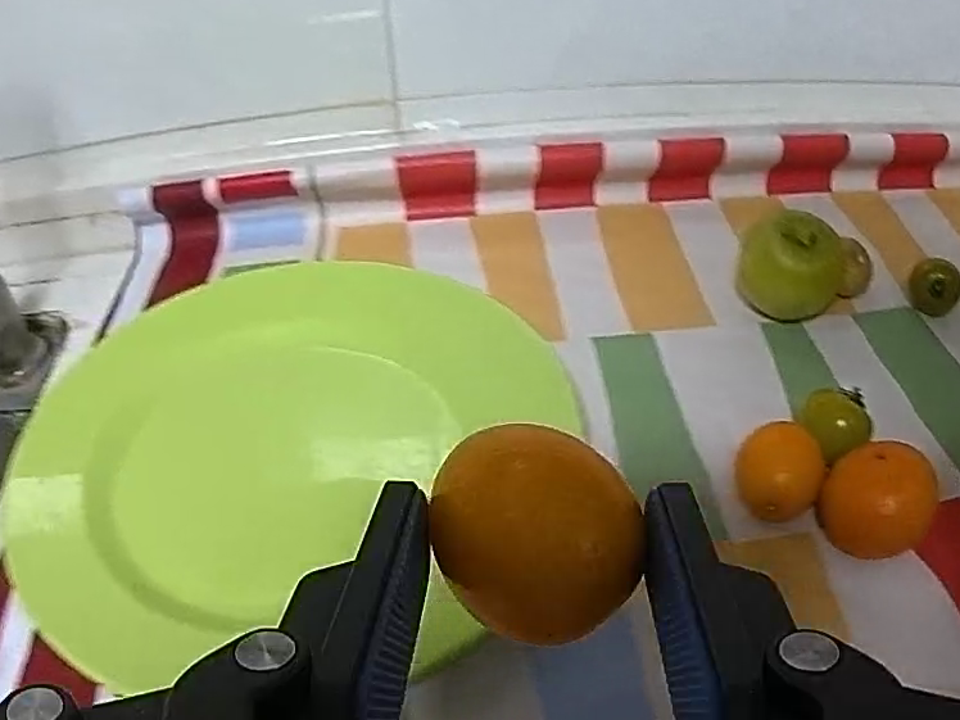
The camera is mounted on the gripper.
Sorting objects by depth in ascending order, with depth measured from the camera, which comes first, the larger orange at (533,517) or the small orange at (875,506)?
the larger orange
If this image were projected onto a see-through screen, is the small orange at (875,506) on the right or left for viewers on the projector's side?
right
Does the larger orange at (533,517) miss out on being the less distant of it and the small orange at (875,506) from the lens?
no
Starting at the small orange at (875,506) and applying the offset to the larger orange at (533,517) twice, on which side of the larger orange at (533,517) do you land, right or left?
left
